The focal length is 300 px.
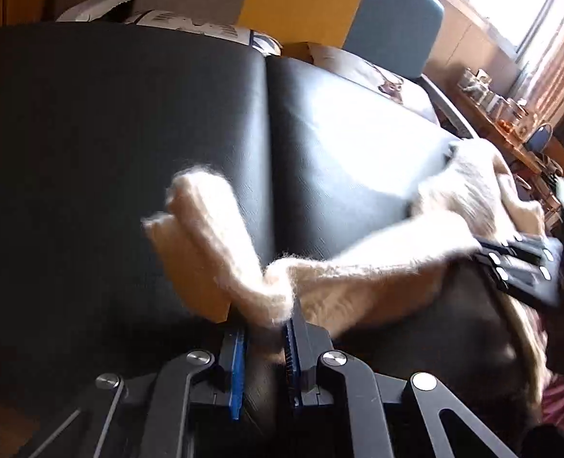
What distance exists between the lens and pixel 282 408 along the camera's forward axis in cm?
15.8

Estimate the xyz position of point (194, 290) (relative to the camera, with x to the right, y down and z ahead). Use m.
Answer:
(-0.039, 0.028, 0.126)

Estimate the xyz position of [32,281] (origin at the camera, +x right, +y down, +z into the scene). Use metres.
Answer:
(-0.152, 0.035, 0.132)

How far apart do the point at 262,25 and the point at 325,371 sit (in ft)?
3.308

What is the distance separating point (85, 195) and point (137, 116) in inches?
4.22

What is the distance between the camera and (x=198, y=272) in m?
0.120

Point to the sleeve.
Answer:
(384, 263)

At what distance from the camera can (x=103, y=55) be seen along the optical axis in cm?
29.2

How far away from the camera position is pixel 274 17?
78.5 cm

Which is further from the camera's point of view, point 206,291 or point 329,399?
point 206,291

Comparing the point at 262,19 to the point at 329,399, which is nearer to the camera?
the point at 329,399

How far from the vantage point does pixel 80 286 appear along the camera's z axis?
0.481 feet

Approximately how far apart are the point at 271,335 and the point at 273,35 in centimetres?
99.2

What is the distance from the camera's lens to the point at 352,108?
1.381ft

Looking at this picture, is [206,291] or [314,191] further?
[314,191]

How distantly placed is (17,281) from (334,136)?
1.147 feet

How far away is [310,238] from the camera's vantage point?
237 millimetres

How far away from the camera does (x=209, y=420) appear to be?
0.220 ft
